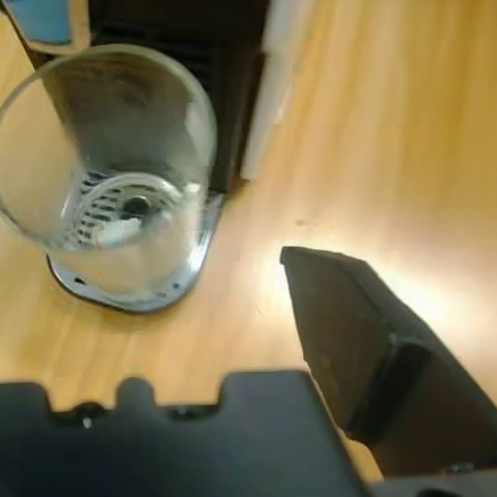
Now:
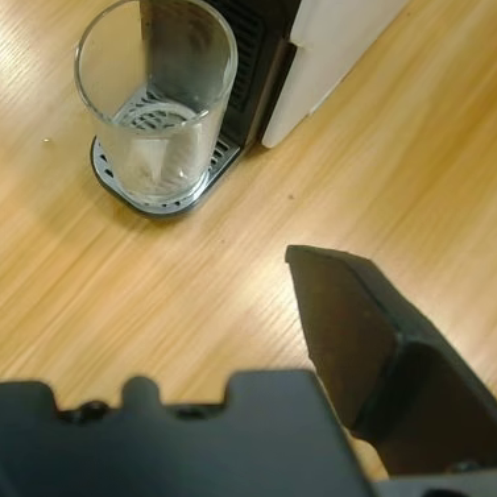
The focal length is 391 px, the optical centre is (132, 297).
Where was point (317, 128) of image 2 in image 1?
[293, 137]
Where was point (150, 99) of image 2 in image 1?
[96, 180]
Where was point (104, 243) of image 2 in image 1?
[104, 357]
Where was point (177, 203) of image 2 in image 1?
[176, 286]
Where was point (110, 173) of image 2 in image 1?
[80, 281]
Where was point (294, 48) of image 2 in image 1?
[264, 56]
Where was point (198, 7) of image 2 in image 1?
[125, 54]
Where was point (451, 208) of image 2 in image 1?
[486, 169]
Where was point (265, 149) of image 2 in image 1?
[247, 182]
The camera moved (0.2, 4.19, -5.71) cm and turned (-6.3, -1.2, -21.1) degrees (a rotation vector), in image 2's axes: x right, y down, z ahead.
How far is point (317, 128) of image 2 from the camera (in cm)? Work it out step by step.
Match in image 1: (293, 137)
Lens distortion: small
With the camera's turn undone = (293, 137) rotated by (6.3, 1.2, 21.1) degrees = (367, 159)
Parallax in x = 367 − 317 = 50 px
Pixels from centre = 367 − 132 = 235 px
Depth = (focal length × move right − pixels from centre × move ahead) / parallax = (391 × 0.2 − 235 × (-5.71)) / 50 = (78.2 − (-1341.85)) / 50 = 1420.05 / 50 = 28.4 cm
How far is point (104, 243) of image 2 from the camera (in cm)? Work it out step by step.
Match in image 1: (104, 357)
Lens distortion: small
With the camera's turn undone = (104, 357) rotated by (6.3, 1.2, 21.1) degrees = (101, 302)
Parallax in y = 302 − 243 = 59 px
Pixels from centre = 302 − 297 = 5 px
Depth = (focal length × move down − pixels from centre × move ahead) / parallax = (391 × 4.19 − 5 × (-5.71)) / 59 = (1638.29 − (-28.55)) / 59 = 1666.84 / 59 = 28.3 cm
